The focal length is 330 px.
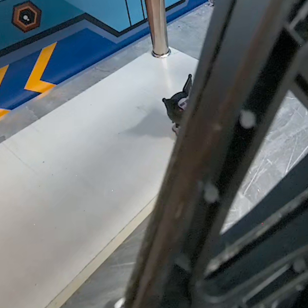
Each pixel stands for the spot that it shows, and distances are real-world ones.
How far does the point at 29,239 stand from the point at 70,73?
38.1 centimetres

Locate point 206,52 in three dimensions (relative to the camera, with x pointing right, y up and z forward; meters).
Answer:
(0.012, 0.021, 0.073)

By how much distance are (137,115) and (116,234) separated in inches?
6.27

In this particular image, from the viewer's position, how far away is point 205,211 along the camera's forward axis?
6.6cm

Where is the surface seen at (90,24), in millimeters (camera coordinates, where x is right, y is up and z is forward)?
(-114, 230, 652)

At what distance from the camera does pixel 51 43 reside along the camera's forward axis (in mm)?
621

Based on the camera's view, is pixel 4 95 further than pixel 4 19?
Yes

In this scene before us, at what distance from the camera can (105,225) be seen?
0.358 metres

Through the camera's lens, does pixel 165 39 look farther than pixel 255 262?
Yes

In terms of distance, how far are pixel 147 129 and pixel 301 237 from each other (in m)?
0.369

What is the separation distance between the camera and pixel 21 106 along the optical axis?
2.037 ft

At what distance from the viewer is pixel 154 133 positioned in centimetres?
42.9

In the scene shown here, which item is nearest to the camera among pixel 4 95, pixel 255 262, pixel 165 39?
pixel 255 262

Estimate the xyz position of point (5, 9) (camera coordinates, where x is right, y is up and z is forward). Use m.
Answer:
(-0.214, 0.206, 0.548)

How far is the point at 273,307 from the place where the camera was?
7.6cm

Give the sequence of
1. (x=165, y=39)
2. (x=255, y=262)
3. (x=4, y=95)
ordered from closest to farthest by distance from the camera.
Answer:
(x=255, y=262)
(x=165, y=39)
(x=4, y=95)

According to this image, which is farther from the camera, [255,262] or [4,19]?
[4,19]

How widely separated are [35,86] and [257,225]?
620 millimetres

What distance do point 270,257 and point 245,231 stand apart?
0.011 m

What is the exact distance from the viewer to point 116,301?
0.377 m

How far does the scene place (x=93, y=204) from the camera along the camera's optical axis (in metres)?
0.377

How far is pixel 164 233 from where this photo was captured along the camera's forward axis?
68 mm

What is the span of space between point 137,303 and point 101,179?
12.85 inches
